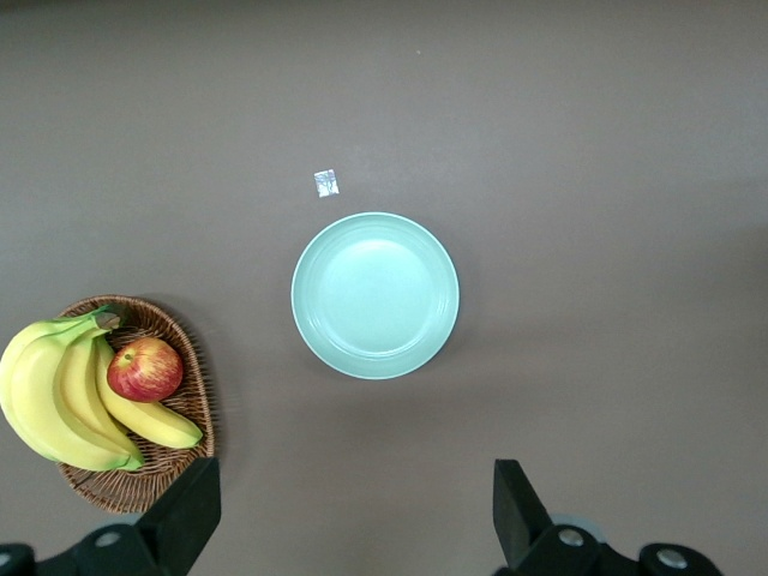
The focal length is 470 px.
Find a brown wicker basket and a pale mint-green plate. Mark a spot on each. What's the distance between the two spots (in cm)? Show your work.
Brown wicker basket: pixel (115, 491), depth ≈ 58.8 cm
Pale mint-green plate: pixel (375, 291), depth ≈ 56.6 cm
Gap across the image ≈ 41.9 cm
Depth gap = 58.8 - 56.6 = 2.2 cm
Distance = √(gap across the image² + depth gap²) = √(41.9² + 2.2²) = 42.0 cm
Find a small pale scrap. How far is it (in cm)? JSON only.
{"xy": [327, 185], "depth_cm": 56.0}
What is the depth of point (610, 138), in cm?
54.5
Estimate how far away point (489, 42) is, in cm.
53.8
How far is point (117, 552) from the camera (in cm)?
9.8
